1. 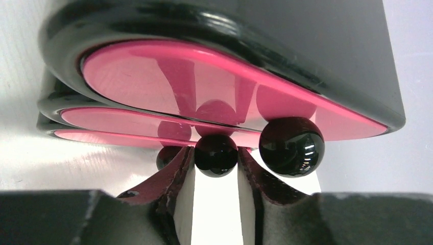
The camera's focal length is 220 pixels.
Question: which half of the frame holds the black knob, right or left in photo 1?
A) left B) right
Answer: B) right

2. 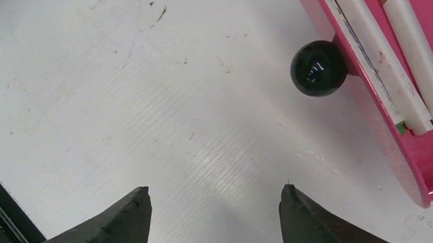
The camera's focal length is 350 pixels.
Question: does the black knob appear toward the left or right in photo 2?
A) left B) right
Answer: B) right

